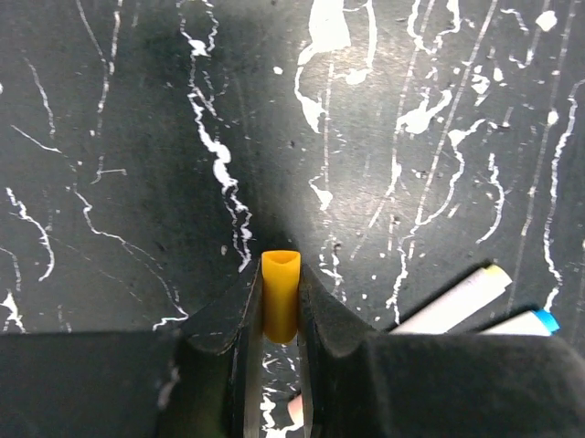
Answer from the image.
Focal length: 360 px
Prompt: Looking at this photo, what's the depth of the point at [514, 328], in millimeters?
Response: Close to 172 mm.

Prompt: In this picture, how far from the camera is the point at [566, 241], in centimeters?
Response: I'd say 16.3 cm.

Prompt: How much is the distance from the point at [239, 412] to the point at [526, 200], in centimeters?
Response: About 15.0 cm, straight-line.

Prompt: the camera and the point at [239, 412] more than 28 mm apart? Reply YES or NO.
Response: YES.

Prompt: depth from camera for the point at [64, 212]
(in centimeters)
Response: Close to 13.9 cm.

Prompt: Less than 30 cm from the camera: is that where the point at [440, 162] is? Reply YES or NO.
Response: YES.

